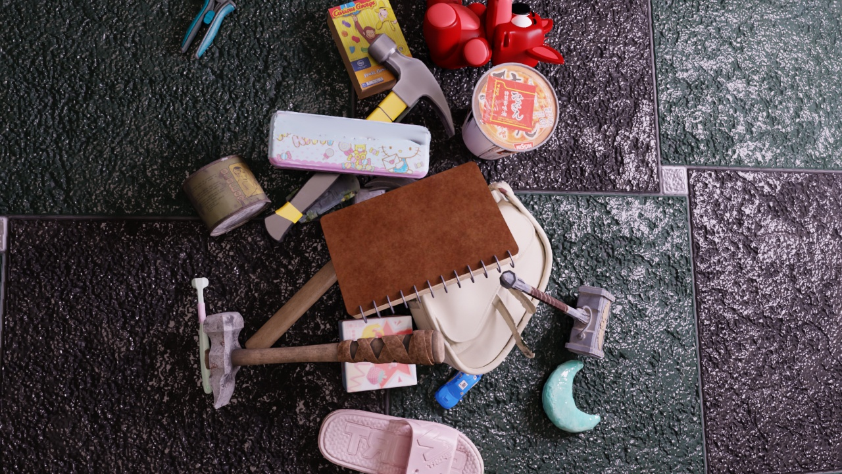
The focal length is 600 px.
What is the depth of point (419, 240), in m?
0.770
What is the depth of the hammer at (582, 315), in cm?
78.6
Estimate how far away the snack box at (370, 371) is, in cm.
82.0
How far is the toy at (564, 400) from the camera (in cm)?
89.1
